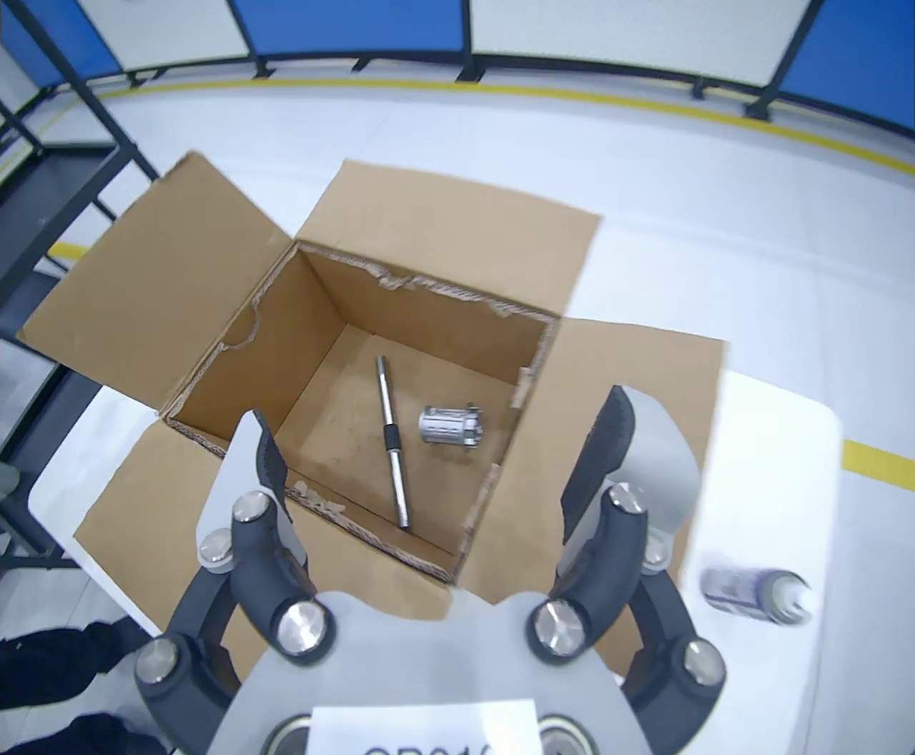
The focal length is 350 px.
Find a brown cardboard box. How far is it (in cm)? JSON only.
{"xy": [457, 228], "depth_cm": 35.8}
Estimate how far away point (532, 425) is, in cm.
26.8
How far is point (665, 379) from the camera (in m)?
0.254
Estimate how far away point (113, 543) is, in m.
0.270
